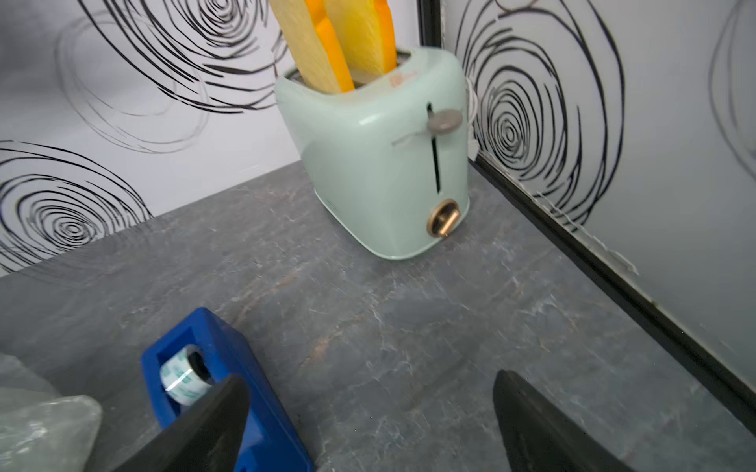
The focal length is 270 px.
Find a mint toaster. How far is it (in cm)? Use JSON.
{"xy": [380, 163], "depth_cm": 20.3}
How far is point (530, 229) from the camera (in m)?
0.281
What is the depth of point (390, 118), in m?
0.188
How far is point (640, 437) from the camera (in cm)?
16.6
